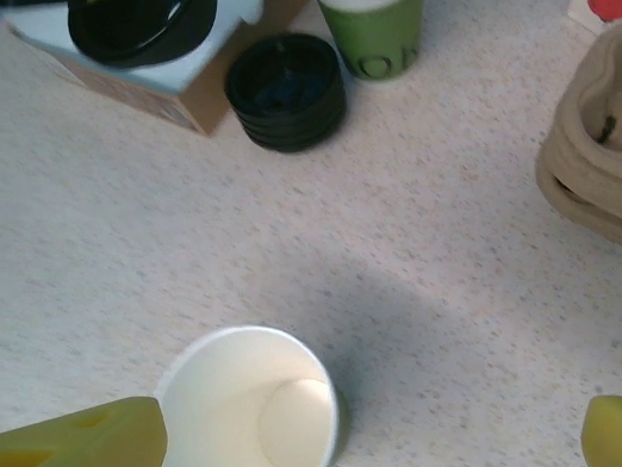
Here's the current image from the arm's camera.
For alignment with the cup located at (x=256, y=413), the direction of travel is left.
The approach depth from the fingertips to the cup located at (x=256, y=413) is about 6 inches.
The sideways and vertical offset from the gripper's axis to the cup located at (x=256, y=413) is 3 inches to the left and 7 inches down.
